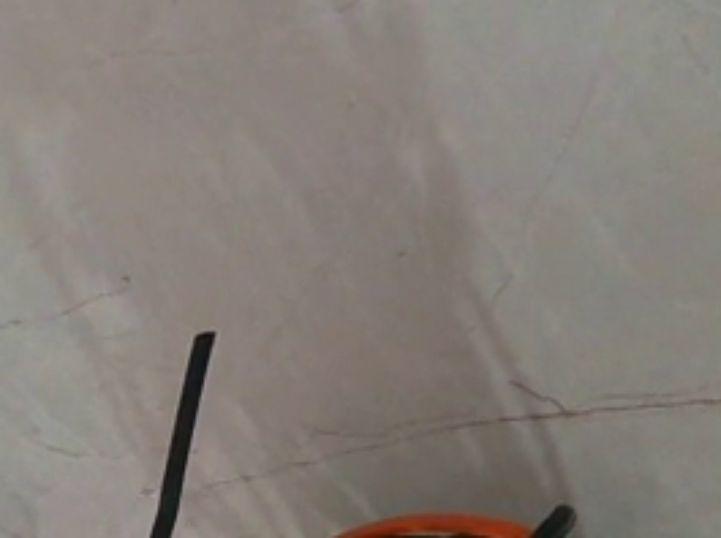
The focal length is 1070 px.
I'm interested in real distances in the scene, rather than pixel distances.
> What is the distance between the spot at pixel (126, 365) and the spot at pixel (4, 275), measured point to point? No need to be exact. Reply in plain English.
3 centimetres or so.
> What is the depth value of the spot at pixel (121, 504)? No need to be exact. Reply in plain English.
I'd say 18 centimetres.
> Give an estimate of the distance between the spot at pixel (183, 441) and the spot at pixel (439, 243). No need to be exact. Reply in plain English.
Roughly 6 centimetres.
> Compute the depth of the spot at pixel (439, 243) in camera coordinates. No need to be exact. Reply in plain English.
Depth: 13 centimetres.
